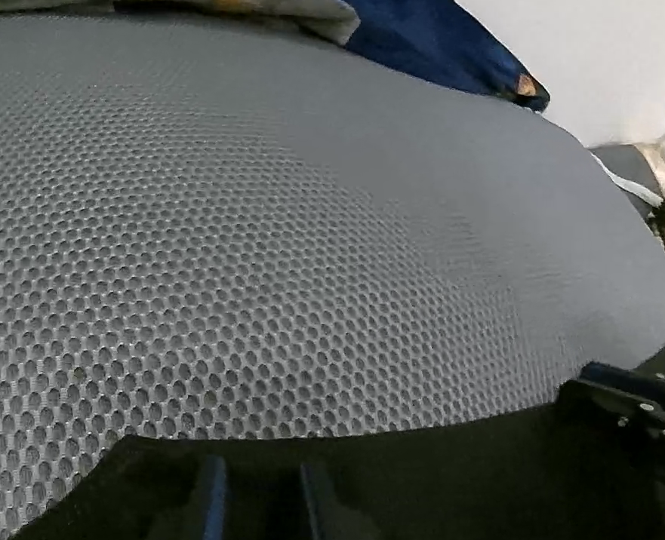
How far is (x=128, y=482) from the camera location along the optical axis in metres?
0.099

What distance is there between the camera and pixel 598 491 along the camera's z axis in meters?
0.172

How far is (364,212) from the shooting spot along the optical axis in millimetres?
230

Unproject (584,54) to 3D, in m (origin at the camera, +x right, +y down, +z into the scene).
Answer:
(0.428, -0.369, 0.630)

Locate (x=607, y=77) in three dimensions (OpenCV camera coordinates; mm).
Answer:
(511, -367, 690)

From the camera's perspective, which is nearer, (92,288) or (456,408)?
(92,288)

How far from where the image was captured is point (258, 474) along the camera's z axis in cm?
11.8

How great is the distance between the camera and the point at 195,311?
0.483 feet

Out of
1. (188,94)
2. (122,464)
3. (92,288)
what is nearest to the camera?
(122,464)

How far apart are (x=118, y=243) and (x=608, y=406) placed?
0.216 meters

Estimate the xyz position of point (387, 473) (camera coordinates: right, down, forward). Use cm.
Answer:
(1.9, 6.4, 13.8)

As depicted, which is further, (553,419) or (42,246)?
(553,419)

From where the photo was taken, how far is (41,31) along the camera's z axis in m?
0.237

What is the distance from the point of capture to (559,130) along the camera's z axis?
621 millimetres

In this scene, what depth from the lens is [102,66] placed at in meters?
0.229

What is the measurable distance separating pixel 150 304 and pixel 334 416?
0.071 meters

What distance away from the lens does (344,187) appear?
0.236 metres

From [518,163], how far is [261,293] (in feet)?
1.081

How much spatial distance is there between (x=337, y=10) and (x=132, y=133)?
0.781ft

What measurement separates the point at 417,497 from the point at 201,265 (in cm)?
11.1

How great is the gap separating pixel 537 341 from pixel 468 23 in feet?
1.287

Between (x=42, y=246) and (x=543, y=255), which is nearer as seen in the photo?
(x=42, y=246)

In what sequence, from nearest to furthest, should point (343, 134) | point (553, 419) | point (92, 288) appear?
point (92, 288)
point (553, 419)
point (343, 134)
